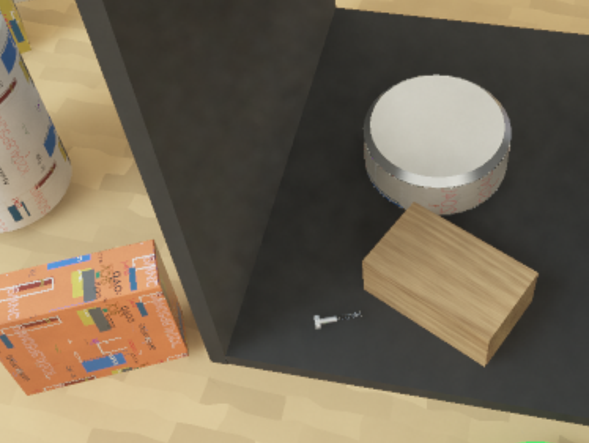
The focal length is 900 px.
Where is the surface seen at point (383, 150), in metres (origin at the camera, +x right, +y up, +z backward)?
(0.050, 0.040, -0.499)

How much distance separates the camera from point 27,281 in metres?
0.438

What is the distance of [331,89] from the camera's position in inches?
22.72

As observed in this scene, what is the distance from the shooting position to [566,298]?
47.5 centimetres

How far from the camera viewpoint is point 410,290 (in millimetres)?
455

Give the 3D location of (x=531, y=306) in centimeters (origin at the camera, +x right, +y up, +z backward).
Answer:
(12.7, -4.5, -47.5)

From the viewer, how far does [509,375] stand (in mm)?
454

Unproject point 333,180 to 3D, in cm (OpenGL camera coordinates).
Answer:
(2.3, 2.5, -53.5)

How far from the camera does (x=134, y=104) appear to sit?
317 mm

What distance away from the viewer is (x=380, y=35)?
601 mm

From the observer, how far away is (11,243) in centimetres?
54.3

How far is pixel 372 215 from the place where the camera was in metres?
0.518
